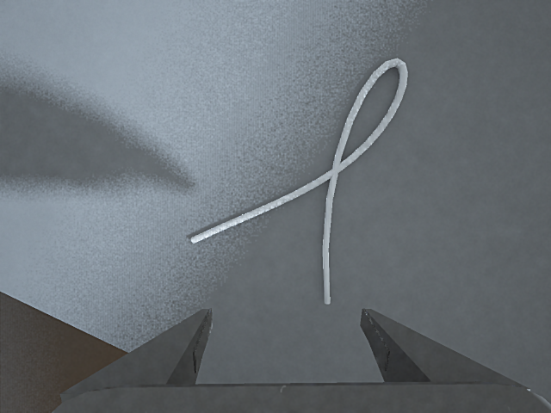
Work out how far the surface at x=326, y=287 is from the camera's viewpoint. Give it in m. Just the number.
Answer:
0.225
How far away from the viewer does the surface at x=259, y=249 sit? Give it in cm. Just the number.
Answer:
21.8
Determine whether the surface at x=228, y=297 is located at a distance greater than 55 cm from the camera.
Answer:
No.
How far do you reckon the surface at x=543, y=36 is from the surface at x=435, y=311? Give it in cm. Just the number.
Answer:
28.0
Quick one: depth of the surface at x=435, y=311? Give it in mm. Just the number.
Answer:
246
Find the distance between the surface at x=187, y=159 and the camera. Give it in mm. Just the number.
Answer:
194
